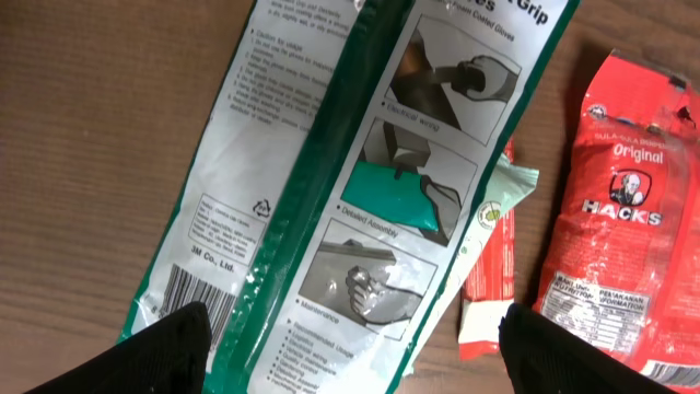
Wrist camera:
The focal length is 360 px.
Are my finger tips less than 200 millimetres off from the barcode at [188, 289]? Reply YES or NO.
YES
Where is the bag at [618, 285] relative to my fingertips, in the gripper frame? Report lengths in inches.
5.0 right, 1.5 down, 2.4 forward
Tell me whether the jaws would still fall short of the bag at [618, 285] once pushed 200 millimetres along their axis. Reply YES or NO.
NO
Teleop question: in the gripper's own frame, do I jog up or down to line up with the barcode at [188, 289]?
down
